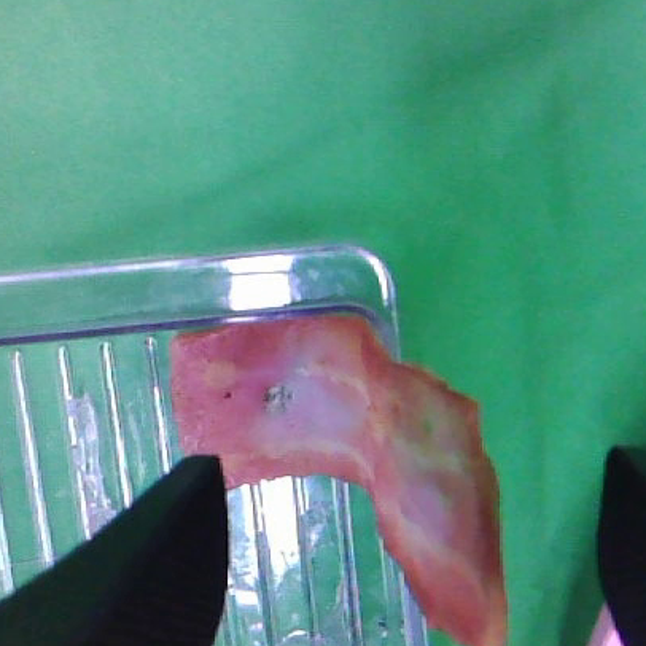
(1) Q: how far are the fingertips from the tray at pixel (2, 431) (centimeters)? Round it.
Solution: 13
